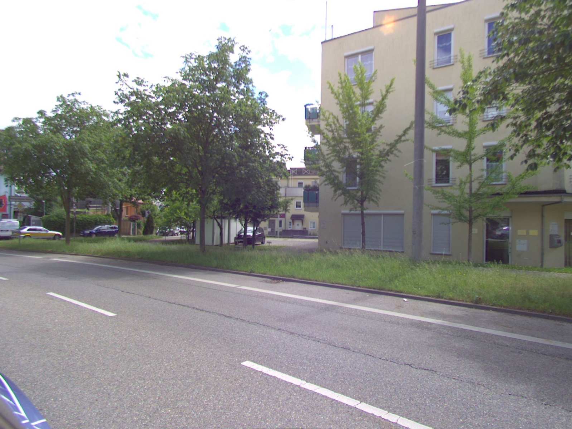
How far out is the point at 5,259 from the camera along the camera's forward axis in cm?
1577

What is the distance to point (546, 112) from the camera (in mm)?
6790

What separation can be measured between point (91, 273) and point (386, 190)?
1399 centimetres

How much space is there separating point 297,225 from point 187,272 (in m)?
39.9

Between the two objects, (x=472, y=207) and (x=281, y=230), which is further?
(x=281, y=230)

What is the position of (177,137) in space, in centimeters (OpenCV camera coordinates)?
(-344, -240, 1142)

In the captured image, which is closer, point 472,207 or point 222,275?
point 222,275

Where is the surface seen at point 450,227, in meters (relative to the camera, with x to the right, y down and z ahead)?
(7.94, 0.60, 17.10)

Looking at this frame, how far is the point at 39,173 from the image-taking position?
2009 centimetres

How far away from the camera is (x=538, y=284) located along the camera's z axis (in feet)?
25.0

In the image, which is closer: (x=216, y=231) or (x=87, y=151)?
(x=87, y=151)

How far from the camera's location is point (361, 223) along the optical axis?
19600 mm

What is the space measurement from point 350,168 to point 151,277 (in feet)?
34.0

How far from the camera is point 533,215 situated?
49.7ft

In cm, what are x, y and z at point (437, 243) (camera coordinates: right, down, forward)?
(741, 141, 1736)

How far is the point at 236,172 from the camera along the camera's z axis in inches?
551

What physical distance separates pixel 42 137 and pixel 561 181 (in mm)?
23477

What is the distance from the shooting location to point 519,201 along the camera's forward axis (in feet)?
46.9

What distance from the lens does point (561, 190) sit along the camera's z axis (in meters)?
13.6

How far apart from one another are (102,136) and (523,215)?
78.5 ft

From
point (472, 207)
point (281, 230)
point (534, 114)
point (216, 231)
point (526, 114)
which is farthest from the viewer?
point (281, 230)

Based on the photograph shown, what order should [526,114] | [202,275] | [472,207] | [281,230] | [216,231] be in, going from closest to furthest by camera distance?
[526,114] < [202,275] < [472,207] < [216,231] < [281,230]

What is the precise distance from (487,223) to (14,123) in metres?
26.6
